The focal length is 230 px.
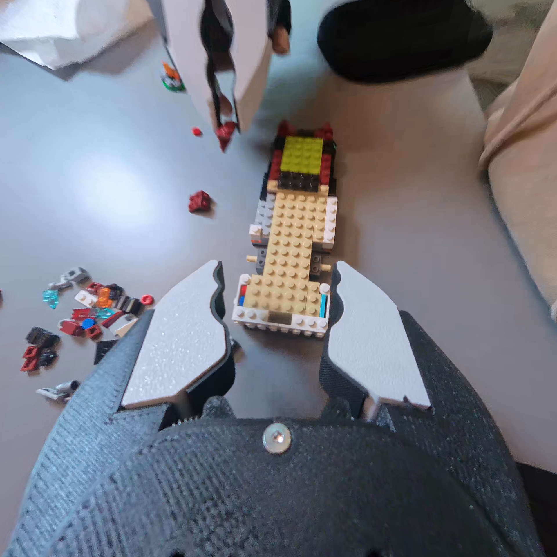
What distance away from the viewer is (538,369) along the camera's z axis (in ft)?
0.519

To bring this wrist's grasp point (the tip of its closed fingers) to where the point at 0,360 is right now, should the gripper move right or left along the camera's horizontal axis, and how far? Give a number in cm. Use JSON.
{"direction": "left", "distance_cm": 20.2}

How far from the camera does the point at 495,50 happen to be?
141.5cm

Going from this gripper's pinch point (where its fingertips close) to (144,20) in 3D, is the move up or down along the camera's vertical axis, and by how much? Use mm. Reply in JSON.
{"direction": "up", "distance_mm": 328}

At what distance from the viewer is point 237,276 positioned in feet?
0.616

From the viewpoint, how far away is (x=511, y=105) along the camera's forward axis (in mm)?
177

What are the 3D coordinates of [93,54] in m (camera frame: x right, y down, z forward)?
(-0.222, -0.269, 0.281)

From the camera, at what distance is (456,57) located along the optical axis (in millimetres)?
251

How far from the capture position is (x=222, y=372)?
0.234 feet

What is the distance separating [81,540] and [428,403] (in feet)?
0.245

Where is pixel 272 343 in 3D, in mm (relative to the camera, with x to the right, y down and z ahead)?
(-4, 48, 170)

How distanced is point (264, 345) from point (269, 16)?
0.214 metres

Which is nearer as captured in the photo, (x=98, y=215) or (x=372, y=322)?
(x=372, y=322)

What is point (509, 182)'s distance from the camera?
18.3cm

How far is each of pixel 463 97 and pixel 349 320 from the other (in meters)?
0.310

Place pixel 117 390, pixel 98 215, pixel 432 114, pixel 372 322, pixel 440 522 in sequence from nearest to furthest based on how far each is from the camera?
pixel 440 522 < pixel 117 390 < pixel 372 322 < pixel 98 215 < pixel 432 114

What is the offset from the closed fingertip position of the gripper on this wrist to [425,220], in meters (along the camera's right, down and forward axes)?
(0.126, -0.041, 0.055)

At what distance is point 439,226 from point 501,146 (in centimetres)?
7.7

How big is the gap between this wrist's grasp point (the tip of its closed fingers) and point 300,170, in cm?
9.4

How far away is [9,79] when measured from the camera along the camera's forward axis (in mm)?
276

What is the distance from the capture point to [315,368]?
0.536 ft

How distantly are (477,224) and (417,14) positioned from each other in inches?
10.17

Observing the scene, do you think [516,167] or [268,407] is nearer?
[268,407]

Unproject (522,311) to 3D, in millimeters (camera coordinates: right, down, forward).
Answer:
(179, 24, 172)

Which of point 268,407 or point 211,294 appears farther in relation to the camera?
point 268,407

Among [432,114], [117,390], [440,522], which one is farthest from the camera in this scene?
[432,114]

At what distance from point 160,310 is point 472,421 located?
101 mm
